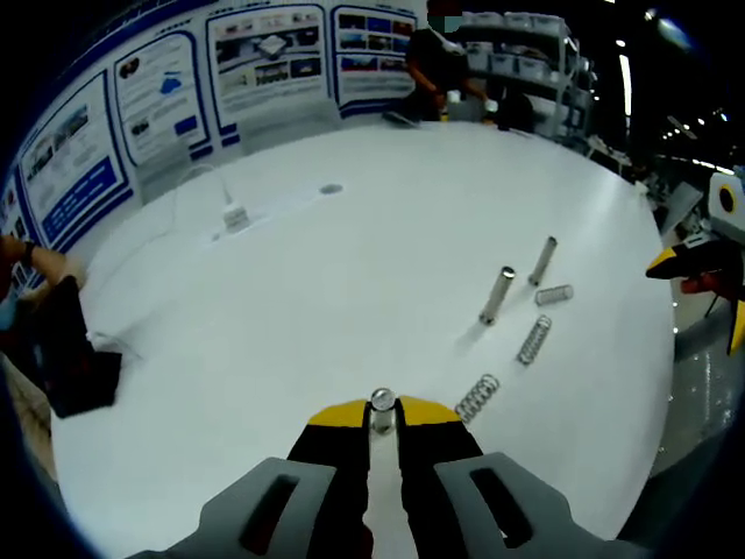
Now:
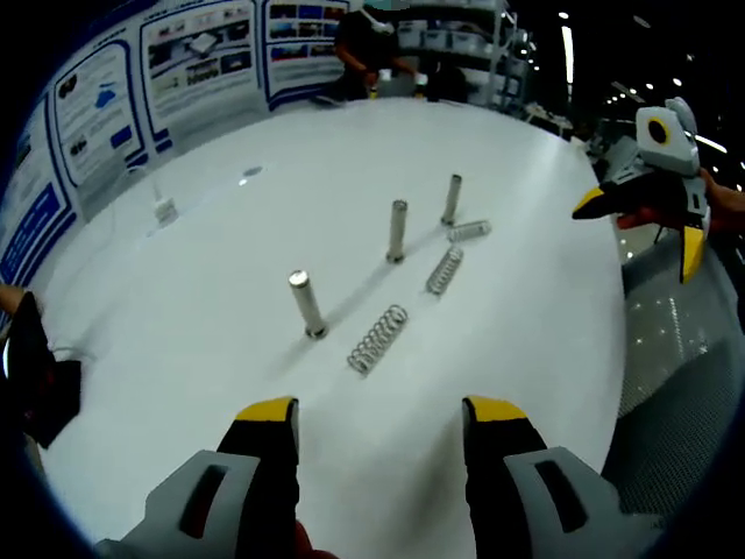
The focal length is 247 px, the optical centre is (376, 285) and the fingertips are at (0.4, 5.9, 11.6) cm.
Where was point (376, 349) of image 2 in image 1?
[467, 417]
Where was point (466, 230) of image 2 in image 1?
[550, 293]
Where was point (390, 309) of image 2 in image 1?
[483, 378]
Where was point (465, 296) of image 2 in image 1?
[548, 367]
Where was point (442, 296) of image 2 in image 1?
[530, 365]
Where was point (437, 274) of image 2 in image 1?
[528, 344]
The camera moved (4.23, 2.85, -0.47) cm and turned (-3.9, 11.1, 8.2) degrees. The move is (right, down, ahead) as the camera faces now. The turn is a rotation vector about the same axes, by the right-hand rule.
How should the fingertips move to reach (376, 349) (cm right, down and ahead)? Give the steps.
Same point in image 1: (467, 417)
Lens distortion: too large to triangulate
Depth by eye ≈ 16.5 cm
Right of the camera = (x - centre x) × depth / focal length = (376 - 376) × 16.5 / 247 = 0.0 cm
Down from the camera = (y - centre y) × depth / focal length = (349 - 285) × 16.5 / 247 = 4.3 cm
Offset = (right, down, depth) - fingertips = (0.0, 4.3, 16.5) - (0.4, 5.9, 11.6) = (-0.4, -1.6, 4.9) cm
Between the fingers? no
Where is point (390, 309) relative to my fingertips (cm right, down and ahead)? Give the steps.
Same point in image 1: (483, 378)
Lens distortion: too large to triangulate
Depth by eye ≈ 17.6 cm
Right of the camera = (x - centre x) × depth / focal length = (390 - 376) × 17.6 / 247 = 1.0 cm
Down from the camera = (y - centre y) × depth / focal length = (309 - 285) × 17.6 / 247 = 1.7 cm
Offset = (right, down, depth) - fingertips = (1.0, 1.7, 17.6) - (0.4, 5.9, 11.6) = (0.6, -4.2, 6.0) cm
Between the fingers? no
